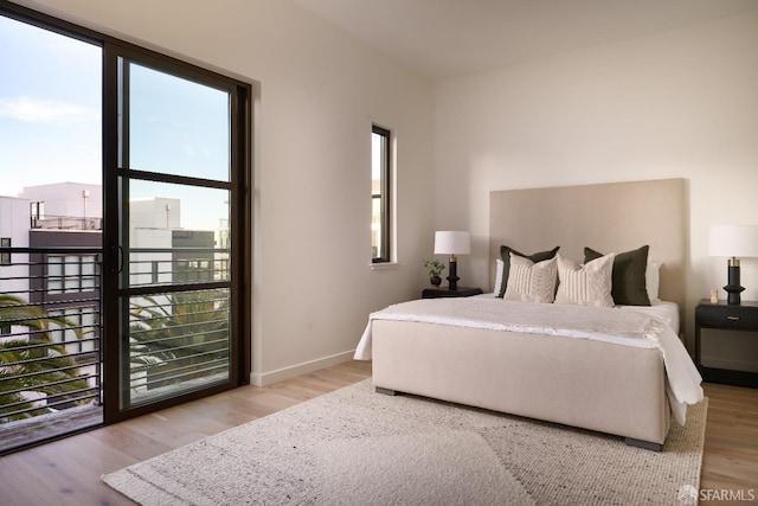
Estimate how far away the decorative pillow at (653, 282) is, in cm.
395.7
